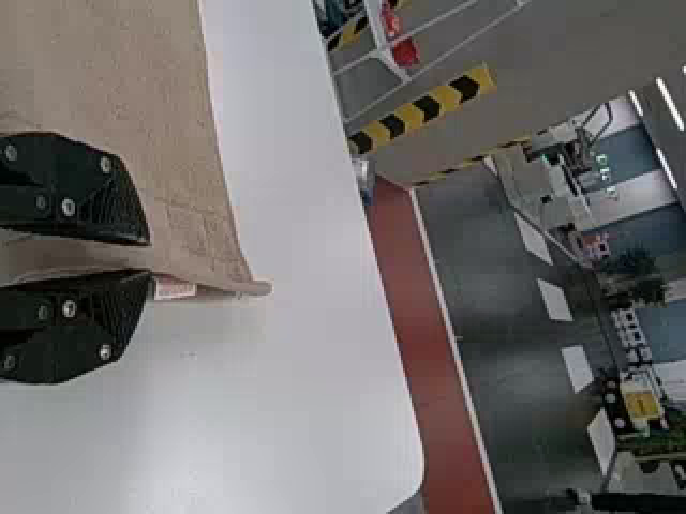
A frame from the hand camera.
* **camera depth of point <517, 437>:** 3.47 meters.
* **depth reading for point <627, 388>:** 7.40 meters.
* **the small label near <174, 288> range from camera:** 0.27 meters.
* **point <476, 185> depth (from camera):** 5.16 meters.
